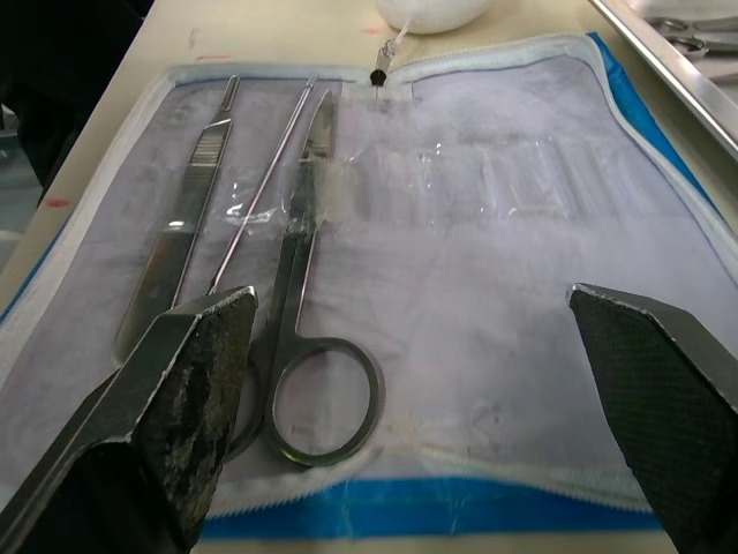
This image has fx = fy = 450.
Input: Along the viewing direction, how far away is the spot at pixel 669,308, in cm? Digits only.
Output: 7.7
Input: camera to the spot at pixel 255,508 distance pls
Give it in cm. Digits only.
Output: 8.0
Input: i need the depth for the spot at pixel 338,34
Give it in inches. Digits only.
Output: 8.9
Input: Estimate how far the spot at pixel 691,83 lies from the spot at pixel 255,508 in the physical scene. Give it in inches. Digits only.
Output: 7.0
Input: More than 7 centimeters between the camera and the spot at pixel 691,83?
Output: Yes
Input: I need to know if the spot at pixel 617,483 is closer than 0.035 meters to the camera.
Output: No
